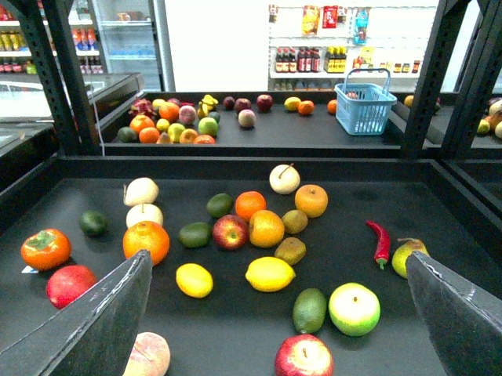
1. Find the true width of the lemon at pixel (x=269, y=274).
It measures about 0.077 meters.
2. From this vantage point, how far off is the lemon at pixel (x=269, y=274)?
Estimated at 0.605 meters.
